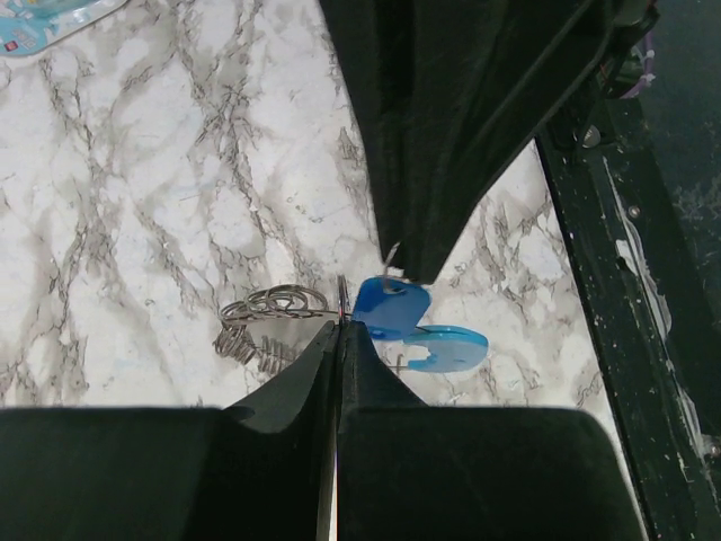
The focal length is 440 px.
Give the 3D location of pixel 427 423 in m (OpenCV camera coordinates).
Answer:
(0.005, 0.011, 0.033)

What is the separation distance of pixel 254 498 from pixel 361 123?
0.263 feet

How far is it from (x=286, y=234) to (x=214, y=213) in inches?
2.98

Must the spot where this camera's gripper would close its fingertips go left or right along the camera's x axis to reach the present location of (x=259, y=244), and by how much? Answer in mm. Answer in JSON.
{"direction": "left", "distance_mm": 96}

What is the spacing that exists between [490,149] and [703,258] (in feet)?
1.544

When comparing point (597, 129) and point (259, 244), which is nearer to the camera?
point (259, 244)

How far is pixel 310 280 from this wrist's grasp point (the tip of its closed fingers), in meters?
0.284

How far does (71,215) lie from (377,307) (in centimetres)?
41.6

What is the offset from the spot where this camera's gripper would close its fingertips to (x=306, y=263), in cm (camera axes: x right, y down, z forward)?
(-4.9, -3.1, 28.4)

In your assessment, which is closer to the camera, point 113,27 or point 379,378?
point 379,378

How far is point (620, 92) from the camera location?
19.79 inches

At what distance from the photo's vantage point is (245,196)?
0.447 meters

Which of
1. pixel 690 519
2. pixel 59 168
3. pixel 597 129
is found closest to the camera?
pixel 690 519

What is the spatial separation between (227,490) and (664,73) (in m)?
0.656

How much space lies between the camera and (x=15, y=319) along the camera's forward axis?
0.403 meters

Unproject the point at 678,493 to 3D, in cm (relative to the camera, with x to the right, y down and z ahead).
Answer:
(28.7, 19.7, 39.9)

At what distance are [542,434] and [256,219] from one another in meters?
0.432

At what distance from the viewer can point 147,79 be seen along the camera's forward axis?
0.474 meters

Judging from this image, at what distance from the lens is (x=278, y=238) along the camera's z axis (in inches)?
17.22

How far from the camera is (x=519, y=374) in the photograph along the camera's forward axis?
1.371ft

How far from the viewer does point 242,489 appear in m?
0.040

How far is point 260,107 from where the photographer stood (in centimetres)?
47.4

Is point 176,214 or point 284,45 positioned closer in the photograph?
point 176,214

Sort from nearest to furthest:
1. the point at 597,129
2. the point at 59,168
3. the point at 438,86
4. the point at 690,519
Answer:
1. the point at 438,86
2. the point at 690,519
3. the point at 59,168
4. the point at 597,129

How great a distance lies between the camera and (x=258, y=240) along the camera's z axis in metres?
0.436

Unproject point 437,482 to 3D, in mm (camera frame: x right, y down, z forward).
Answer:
(5, 14, 30)

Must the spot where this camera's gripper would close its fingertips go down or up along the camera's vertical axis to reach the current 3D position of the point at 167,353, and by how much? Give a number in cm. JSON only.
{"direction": "down", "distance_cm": 5.2}
